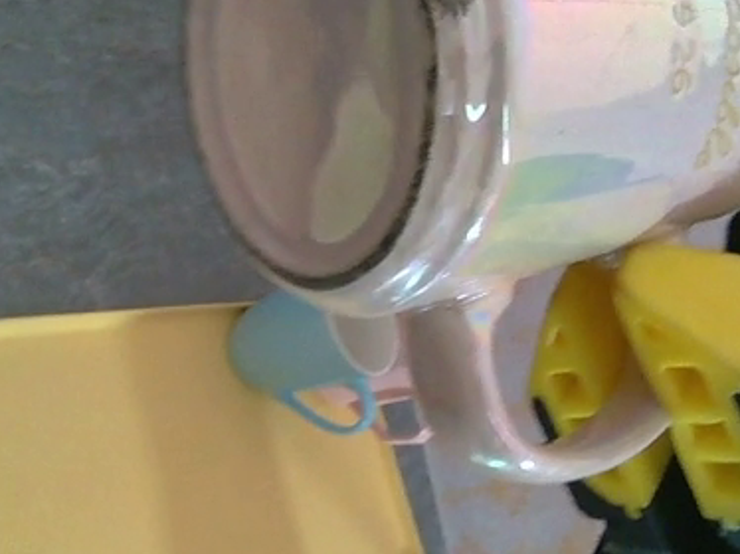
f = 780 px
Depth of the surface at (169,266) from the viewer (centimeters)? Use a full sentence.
Relative to the camera, the surface at (169,266) sits at a depth of 55.0cm.
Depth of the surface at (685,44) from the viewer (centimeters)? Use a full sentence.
Relative to the camera, the surface at (685,44) sits at a depth of 13.4cm.
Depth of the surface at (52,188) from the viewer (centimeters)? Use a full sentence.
Relative to the camera, the surface at (52,188) sits at a depth of 48.7cm.
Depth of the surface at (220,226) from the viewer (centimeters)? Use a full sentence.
Relative to the camera, the surface at (220,226) sits at a depth of 61.0cm.
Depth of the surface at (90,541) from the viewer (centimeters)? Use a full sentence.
Relative to the camera, the surface at (90,541) sits at a depth of 42.2cm.
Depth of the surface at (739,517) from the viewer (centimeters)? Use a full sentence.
Relative to the camera, the surface at (739,517) sits at a depth of 18.0cm.
